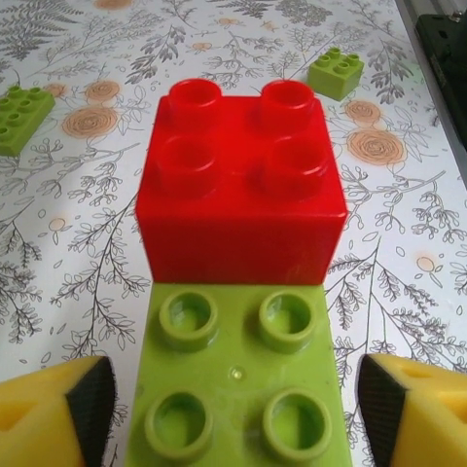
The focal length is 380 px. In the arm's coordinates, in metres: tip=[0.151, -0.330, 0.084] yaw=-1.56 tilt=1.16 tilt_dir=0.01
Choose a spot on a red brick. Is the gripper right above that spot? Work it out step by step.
Red brick: pixel (238, 186)
Where the gripper would land: (235, 372)
Gap right in the image ≈ 0.001 m
Gap up in the image ≈ 0.012 m
Image right, in the arm's axes = (cos(yaw), sin(yaw)) = (cos(-1.56), sin(-1.56)) = (0.011, -1.000)
Image up, in the arm's axes = (-sin(yaw), cos(yaw)) = (1.000, 0.011)
Move = gap right * image right + gap up * image up = 0.001 * (0.011, -1.000) + 0.012 * (1.000, 0.011) = (0.012, -0.001) m
Goal = tip + move = (0.151, -0.330) + (0.012, -0.001) = (0.163, -0.331) m
Distance to move = sqrt(0.012^2 + (-0.001)^2) = 0.012 m
Lined up (within 0.02 m)? 0.012 < 0.02, so yes
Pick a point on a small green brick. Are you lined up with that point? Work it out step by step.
Small green brick: pixel (336, 73)
Where the gripper would land: (235, 372)
Gap right in the image ≈ 0.080 m
Gap up in the image ≈ 0.240 m
Image right, in the arm's axes = (cos(yaw), sin(yaw)) = (cos(-1.56), sin(-1.56)) = (0.011, -1.000)
Image up, in the arm's axes = (-sin(yaw), cos(yaw)) = (1.000, 0.011)
Move = gap right * image right + gap up * image up = 0.080 * (0.011, -1.000) + 0.240 * (1.000, 0.011) = (0.241, -0.077) m
Goal = tip + move = (0.151, -0.330) + (0.241, -0.077) = (0.392, -0.407) m
Distance to move = sqrt(0.241^2 + (-0.077)^2) = 0.253 m
Lined up (within 0.02 m)? 0.253 >= 0.02, so no
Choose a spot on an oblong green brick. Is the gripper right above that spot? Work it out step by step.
Oblong green brick: pixel (10, 119)
Where the gripper would land: (235, 372)
Gap right in the image ≈ -0.151 m
Gap up in the image ≈ 0.193 m
Image right, in the arm's axes = (cos(yaw), sin(yaw)) = (cos(-1.56), sin(-1.56)) = (0.011, -1.000)
Image up, in the arm's axes = (-sin(yaw), cos(yaw)) = (1.000, 0.011)
Move = gap right * image right + gap up * image up = -0.151 * (0.011, -1.000) + 0.193 * (1.000, 0.011) = (0.191, 0.153) m
Goal = tip + move = (0.151, -0.330) + (0.191, 0.153) = (0.342, -0.177) m
Distance to move = sqrt(0.191^2 + 0.153^2) = 0.245 m
Lined up (within 0.02 m)? 0.245 >= 0.02, so no
